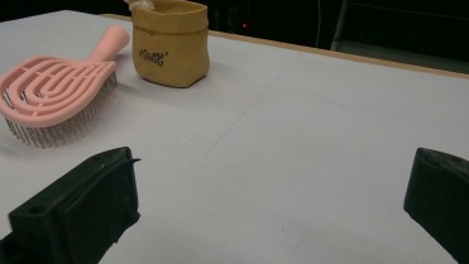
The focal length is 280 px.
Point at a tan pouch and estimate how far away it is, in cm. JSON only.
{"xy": [170, 28], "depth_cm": 26.2}
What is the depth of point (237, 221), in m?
0.162
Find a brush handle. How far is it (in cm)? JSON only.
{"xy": [113, 42], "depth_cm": 32.8}
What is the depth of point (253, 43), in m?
0.441
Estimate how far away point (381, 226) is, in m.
0.164
